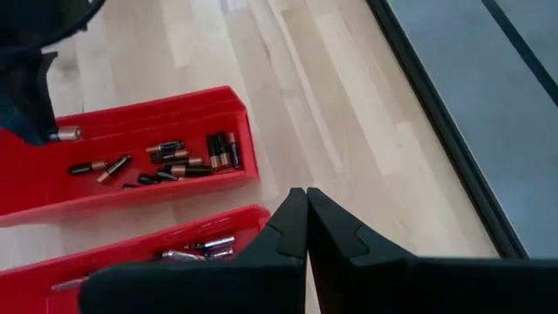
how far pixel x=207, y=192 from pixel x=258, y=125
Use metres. I'd say 0.120 m.
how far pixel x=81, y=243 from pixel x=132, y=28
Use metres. I'd say 0.335 m.
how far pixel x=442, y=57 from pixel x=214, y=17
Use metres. I'd say 1.443 m.
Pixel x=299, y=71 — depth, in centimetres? About 43.8 cm from the camera.
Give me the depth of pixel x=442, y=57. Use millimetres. Close to 1488 mm.
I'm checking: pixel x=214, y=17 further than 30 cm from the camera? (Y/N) Y
